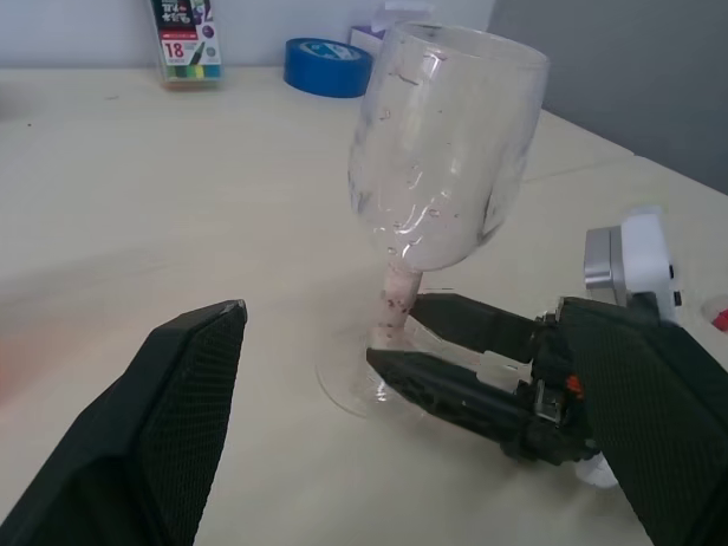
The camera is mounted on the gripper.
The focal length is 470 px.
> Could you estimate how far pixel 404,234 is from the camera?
From the viewpoint of this photo, pixel 404,234 is 17.5 centimeters away.
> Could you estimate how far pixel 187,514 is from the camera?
From the viewpoint of this photo, pixel 187,514 is 7.1 centimeters away.
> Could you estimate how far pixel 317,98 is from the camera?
From the viewpoint of this photo, pixel 317,98 is 59.2 centimeters away.
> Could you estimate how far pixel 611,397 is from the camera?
From the viewpoint of this photo, pixel 611,397 is 8.2 centimeters away.
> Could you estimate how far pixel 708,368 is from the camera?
From the viewpoint of this photo, pixel 708,368 is 6.7 centimeters away.
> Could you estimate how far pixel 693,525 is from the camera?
From the viewpoint of this photo, pixel 693,525 is 6.3 centimeters away.
